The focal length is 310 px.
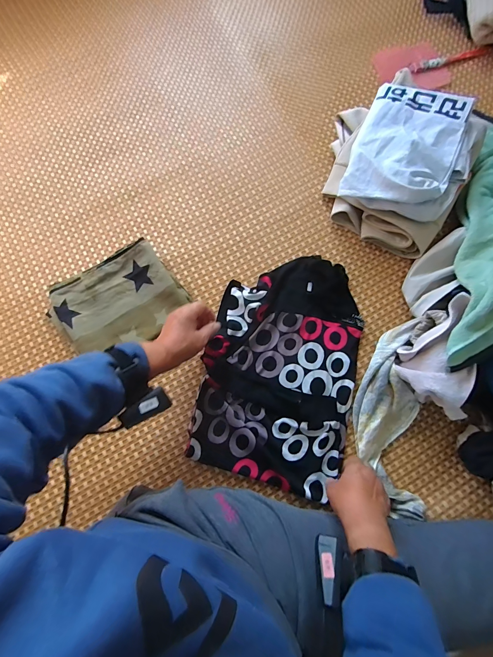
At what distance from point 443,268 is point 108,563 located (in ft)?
2.079

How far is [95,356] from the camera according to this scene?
38.5 cm

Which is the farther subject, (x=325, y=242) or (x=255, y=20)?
(x=255, y=20)

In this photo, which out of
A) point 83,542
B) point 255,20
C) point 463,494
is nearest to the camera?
point 83,542

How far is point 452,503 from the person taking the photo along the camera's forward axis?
1.742 feet

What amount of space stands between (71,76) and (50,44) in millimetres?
112

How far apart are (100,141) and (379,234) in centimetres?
62.1

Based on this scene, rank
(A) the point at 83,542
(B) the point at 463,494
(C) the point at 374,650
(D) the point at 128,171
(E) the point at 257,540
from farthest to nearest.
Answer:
(D) the point at 128,171, (B) the point at 463,494, (E) the point at 257,540, (C) the point at 374,650, (A) the point at 83,542

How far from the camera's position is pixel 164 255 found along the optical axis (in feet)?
2.036

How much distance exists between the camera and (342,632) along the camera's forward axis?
1.089 feet

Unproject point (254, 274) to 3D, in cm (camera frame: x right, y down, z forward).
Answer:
(1.5, -10.7, 61.8)

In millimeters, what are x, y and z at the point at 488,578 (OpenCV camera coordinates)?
(321, 333, 413)

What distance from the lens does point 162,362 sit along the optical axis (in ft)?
1.440

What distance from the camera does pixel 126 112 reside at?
0.685m

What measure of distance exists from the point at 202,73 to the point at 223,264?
0.463 m

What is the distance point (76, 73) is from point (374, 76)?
0.674m

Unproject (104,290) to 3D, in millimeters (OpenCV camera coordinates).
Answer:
(-265, -72, 582)

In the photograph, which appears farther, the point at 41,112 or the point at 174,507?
the point at 41,112

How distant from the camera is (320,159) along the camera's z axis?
66.6cm

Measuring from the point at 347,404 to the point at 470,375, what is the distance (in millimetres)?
195

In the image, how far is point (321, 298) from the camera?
58.9 cm

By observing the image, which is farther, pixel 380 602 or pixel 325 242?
pixel 325 242

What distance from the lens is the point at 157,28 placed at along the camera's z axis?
72.7 cm
